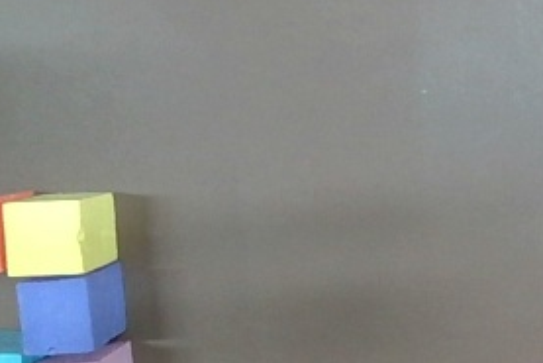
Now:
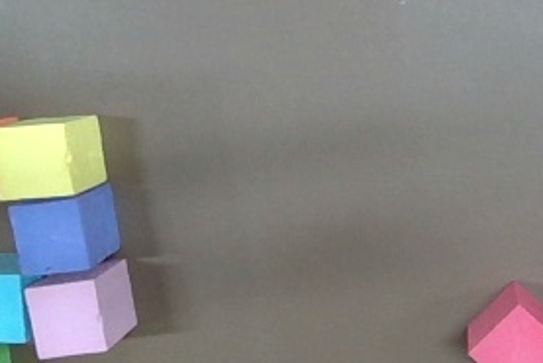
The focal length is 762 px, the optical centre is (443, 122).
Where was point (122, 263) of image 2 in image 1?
[126, 346]
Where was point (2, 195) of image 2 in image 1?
[11, 271]
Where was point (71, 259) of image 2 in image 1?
[75, 340]
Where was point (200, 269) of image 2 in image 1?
[206, 355]
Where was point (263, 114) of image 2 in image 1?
[279, 198]
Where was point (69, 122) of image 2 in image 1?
[84, 199]
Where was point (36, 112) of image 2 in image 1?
[52, 188]
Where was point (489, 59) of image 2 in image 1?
[508, 150]
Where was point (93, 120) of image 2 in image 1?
[108, 198]
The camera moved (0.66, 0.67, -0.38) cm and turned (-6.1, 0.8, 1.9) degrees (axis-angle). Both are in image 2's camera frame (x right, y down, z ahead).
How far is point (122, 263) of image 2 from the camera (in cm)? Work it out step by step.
In image 1: (126, 346)
Lens distortion: small
Without the rotation = (126, 346) rotated by (6.1, -0.8, -1.9) degrees = (128, 271)
Parallax in y = 271 − 263 = 8 px, too small to triangulate
Estimated depth ≈ 65.2 cm
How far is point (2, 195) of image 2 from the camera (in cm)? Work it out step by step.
In image 1: (11, 271)
Lens distortion: small
Without the rotation = (11, 271) rotated by (6.1, -0.8, -1.9) degrees = (8, 203)
Parallax in y = 203 − 195 = 8 px, too small to triangulate
Estimated depth ≈ 59.5 cm
